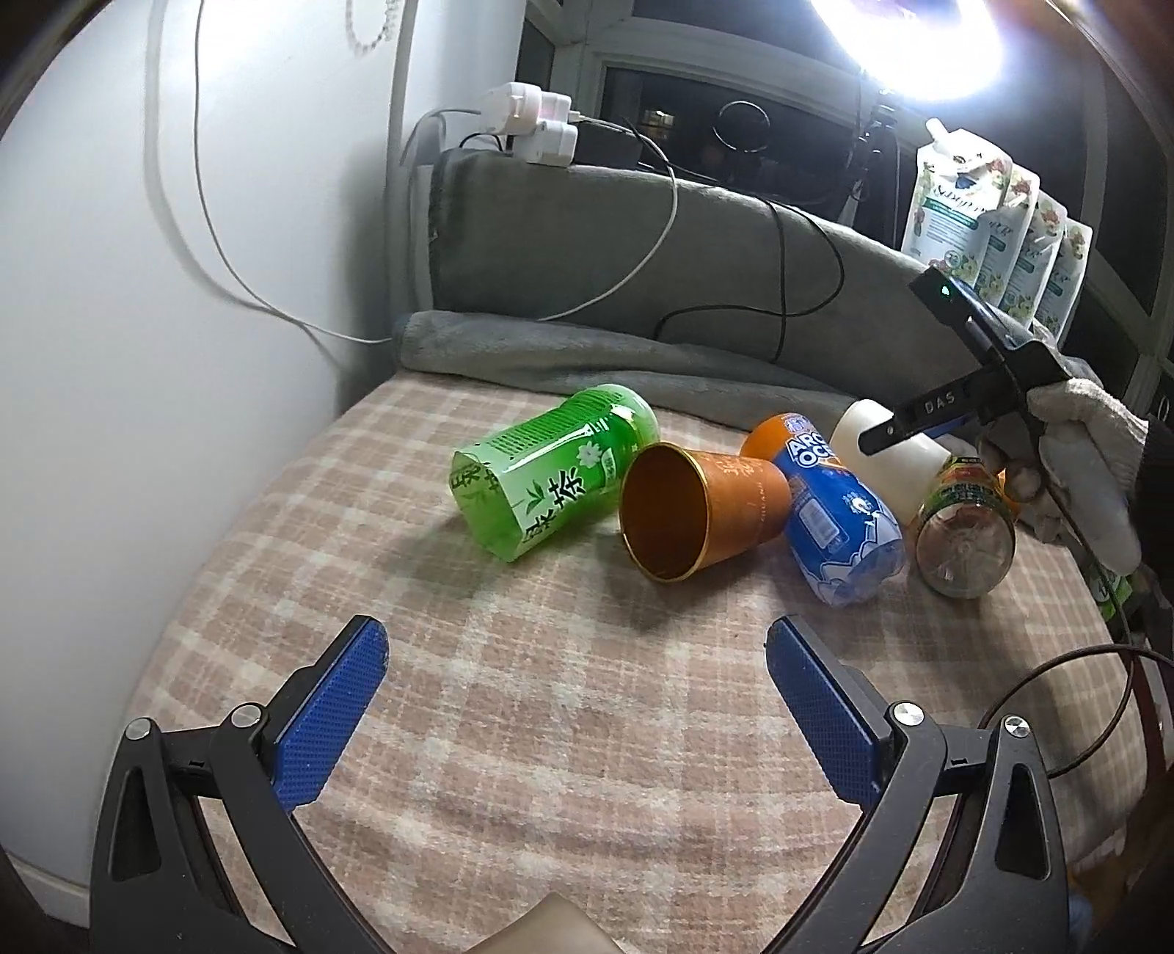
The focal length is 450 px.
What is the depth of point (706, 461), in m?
0.216
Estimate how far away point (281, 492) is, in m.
0.252
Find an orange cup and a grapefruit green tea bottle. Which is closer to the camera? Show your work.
Orange cup: pixel (690, 508), depth ≈ 25.9 cm
Grapefruit green tea bottle: pixel (527, 478), depth ≈ 20.9 cm
Compare the depths: 20.9 < 25.9
Closer: grapefruit green tea bottle
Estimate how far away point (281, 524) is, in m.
0.230
